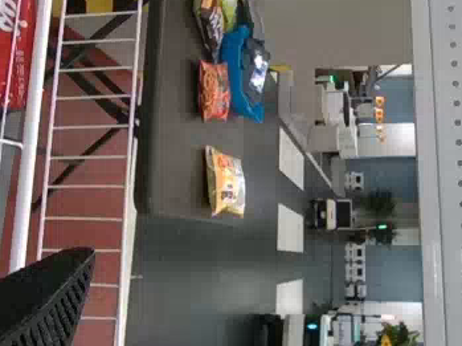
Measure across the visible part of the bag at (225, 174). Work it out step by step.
True size ~ 16.2 cm
Edges: (224, 154), (228, 211)
Size in the image = sqrt((228 - 224)**2 + (211 - 154)**2) = 57 px
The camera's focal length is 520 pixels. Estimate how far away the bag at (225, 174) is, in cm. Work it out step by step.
Distance from the camera = focal length * true size / size in the image = 520 * 16.2 / 57 = 147.8 cm
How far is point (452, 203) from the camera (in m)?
0.383
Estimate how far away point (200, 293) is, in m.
3.552
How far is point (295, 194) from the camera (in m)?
7.141
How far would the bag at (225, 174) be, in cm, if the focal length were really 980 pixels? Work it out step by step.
Distance from the camera = focal length * true size / size in the image = 980 * 16.2 / 57 = 278.5 cm
